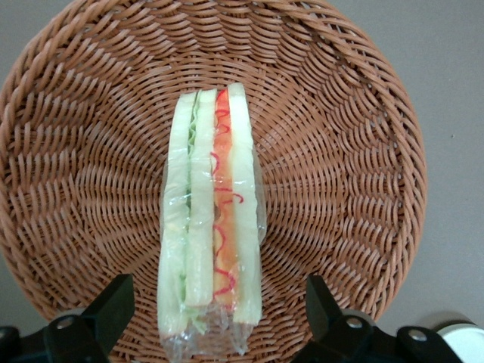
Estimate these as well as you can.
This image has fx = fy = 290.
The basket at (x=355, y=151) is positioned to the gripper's right.
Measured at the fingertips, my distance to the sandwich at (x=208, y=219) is 4 cm.
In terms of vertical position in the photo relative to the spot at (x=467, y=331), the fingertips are further up.
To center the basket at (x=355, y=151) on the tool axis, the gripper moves 10 cm right and 7 cm up.
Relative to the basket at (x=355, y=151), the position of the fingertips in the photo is lower.
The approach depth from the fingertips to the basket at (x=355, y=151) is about 7 cm.
